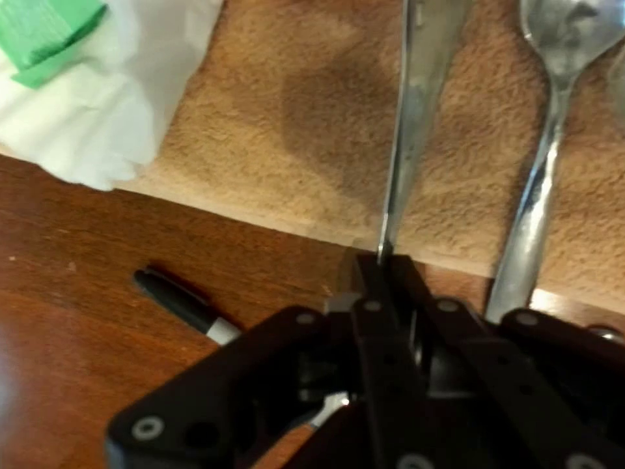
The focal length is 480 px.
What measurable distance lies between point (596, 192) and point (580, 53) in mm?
53

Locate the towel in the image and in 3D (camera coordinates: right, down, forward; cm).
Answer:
(263, 137), at (-2.2, -4.3, 21.0)

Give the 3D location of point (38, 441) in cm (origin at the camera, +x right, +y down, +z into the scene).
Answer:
(-20.6, 15.5, 35.0)

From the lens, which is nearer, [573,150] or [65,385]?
[573,150]

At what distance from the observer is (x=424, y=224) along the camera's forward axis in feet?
0.68

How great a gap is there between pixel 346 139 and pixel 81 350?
0.22m

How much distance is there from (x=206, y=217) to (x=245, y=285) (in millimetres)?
40

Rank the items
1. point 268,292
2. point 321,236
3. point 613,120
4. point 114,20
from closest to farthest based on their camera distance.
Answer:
point 114,20
point 613,120
point 321,236
point 268,292

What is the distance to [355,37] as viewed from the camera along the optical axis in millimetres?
186

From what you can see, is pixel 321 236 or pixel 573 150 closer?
pixel 573 150

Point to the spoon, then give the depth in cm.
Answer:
[412,124], 14.5 cm

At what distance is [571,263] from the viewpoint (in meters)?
0.20

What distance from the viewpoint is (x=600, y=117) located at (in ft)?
0.57

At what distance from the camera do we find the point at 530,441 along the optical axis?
2.98 inches

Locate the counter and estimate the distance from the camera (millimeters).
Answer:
(88, 260), 272 millimeters

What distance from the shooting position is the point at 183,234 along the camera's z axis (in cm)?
24.7

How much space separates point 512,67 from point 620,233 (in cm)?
7.6

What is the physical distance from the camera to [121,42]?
0.14 meters

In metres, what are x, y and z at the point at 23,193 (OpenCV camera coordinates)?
(-0.166, -0.024, 0.268)

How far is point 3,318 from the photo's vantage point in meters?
0.31
